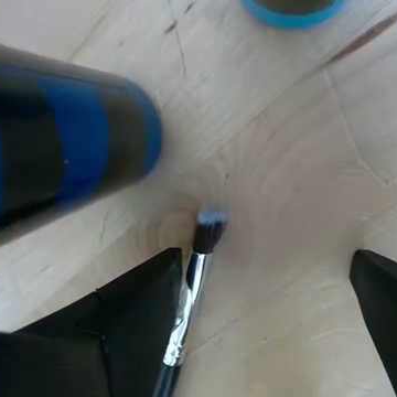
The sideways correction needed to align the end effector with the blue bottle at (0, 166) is 4.0 cm left.
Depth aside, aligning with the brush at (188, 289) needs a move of 2.5 cm left and 0.7 cm down.
